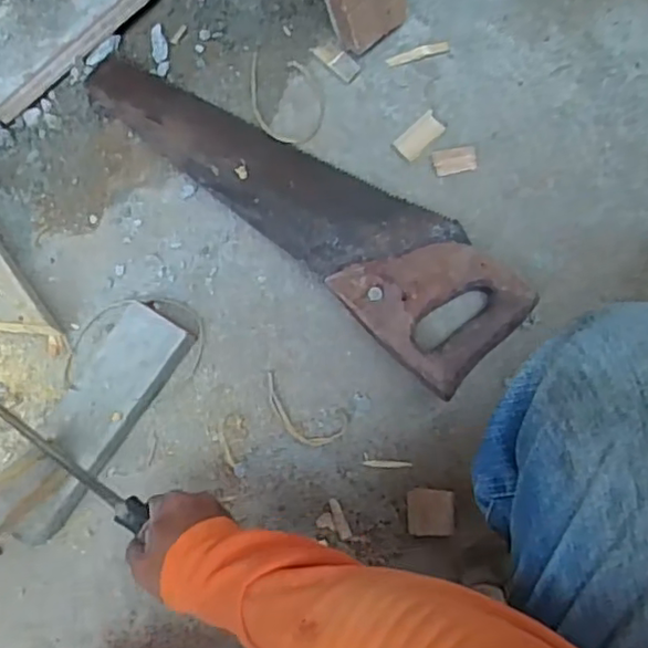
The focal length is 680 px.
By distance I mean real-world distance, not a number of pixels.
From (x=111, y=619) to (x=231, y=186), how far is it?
408 mm

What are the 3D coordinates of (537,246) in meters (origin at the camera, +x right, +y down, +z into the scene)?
(0.198, -0.072, 0.628)

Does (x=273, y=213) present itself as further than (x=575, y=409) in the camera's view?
Yes

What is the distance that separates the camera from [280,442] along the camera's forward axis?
61.4 centimetres

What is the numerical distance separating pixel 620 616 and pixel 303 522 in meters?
0.349

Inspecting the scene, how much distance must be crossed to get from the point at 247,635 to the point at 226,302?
30.6cm

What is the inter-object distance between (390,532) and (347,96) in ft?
1.338

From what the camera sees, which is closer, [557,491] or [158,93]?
[557,491]

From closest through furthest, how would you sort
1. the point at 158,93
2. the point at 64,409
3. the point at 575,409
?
the point at 575,409, the point at 64,409, the point at 158,93

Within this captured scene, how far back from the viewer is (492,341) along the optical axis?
1.879 feet

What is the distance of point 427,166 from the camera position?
63.7 cm

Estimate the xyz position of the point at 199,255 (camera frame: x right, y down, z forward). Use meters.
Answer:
(-0.117, -0.064, 0.640)

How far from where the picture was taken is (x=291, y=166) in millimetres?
636

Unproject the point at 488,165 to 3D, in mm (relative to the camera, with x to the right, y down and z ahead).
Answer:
(154, -149, 637)

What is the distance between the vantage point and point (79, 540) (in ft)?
2.026

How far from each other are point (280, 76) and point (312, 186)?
11.7 centimetres

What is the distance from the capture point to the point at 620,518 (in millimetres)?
297

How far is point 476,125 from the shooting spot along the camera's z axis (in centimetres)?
64.5

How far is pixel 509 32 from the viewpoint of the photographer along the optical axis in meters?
0.663

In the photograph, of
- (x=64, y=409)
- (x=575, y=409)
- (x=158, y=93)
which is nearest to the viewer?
(x=575, y=409)

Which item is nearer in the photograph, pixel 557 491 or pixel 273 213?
pixel 557 491

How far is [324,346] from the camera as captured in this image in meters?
0.616

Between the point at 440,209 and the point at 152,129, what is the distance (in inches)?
11.19
